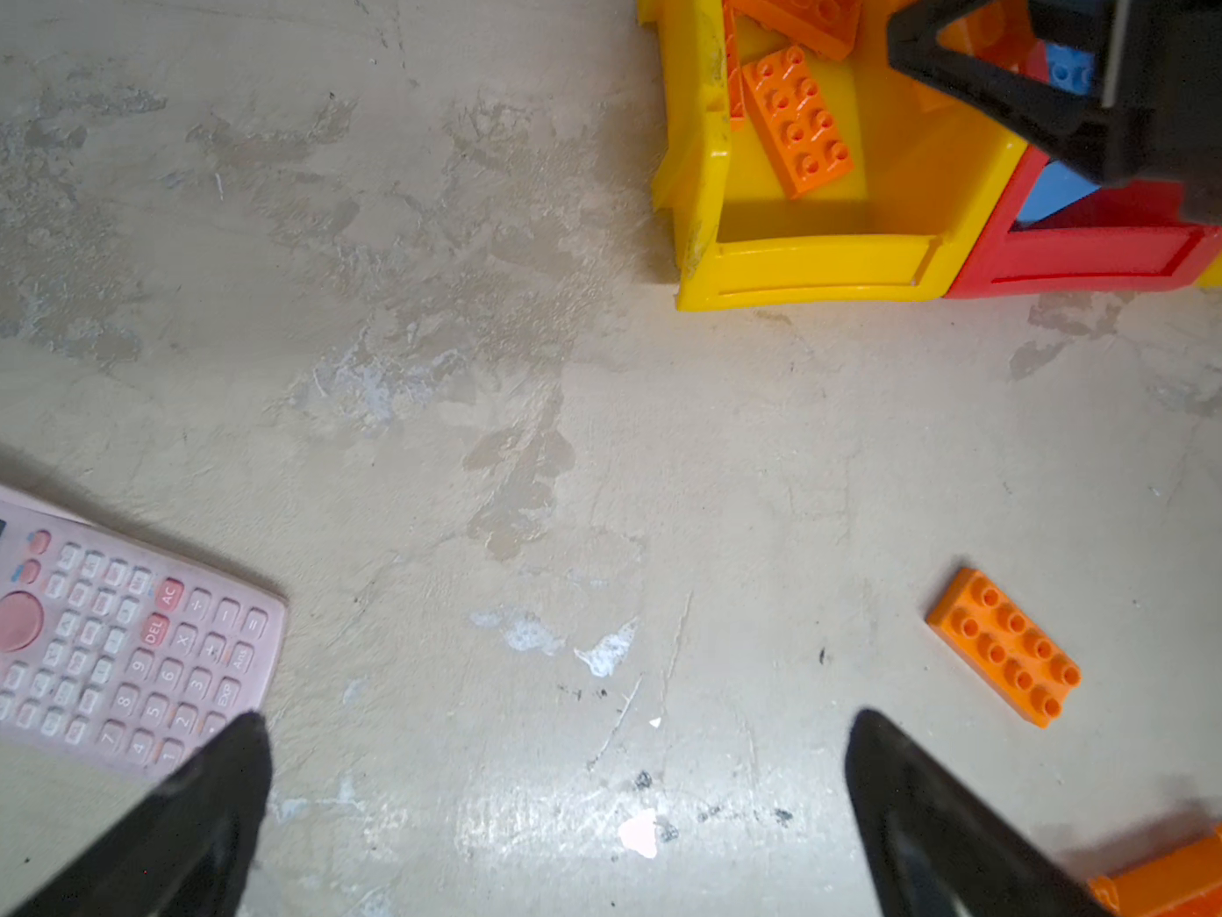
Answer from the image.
width of the orange brick seen at (978, 620) - 3.1 cm
the pink calculator seen at (13, 624) z distance from camera - 22.2 cm
depth at the orange brick seen at (978, 620) - 26.2 cm
